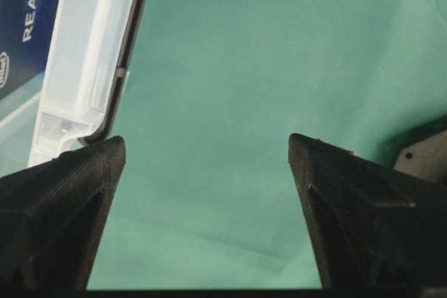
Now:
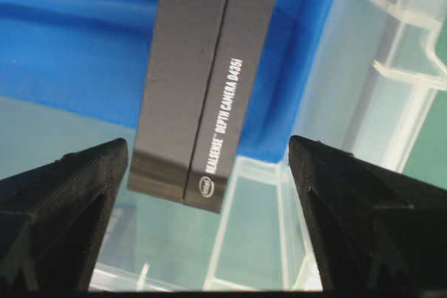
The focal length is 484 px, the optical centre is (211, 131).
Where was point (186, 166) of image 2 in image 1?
out of view
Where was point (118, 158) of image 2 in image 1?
on the gripper
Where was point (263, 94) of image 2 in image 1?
hidden
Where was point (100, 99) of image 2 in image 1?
out of view
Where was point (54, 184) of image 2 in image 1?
on the gripper
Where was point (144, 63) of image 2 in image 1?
out of view
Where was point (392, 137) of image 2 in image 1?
[78, 45]
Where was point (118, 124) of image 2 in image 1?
out of view
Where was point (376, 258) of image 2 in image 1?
on the gripper
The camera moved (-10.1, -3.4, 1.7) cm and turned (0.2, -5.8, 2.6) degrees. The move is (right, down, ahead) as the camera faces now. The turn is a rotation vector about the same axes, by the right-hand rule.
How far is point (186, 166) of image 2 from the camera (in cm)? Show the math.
In image 1: out of view, so can't triangulate
Depth by eye ≈ 24.6 cm
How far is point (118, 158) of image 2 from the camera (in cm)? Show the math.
In image 1: it moves with the camera, so can't triangulate
Depth by eye ≈ 14.7 cm
